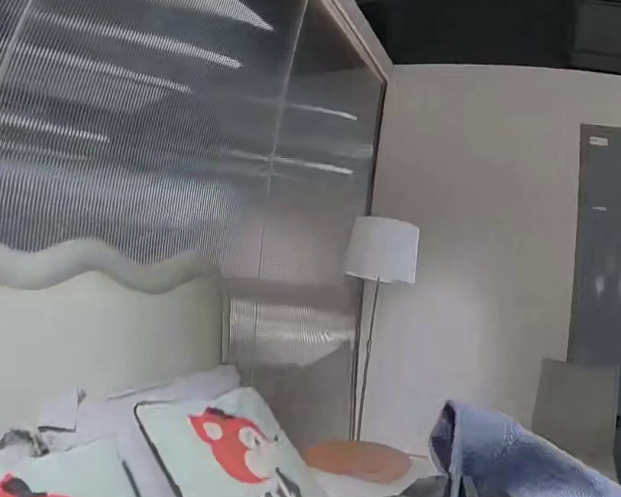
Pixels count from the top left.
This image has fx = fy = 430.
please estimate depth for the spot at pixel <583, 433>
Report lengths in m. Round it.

1.44 metres

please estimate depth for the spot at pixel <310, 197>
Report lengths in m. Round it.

2.23 metres

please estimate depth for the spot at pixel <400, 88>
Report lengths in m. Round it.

3.03 metres

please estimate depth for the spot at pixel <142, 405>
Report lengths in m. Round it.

0.89 metres

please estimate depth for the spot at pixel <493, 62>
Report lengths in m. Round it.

2.74 metres

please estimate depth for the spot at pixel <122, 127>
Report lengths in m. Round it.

1.18 metres

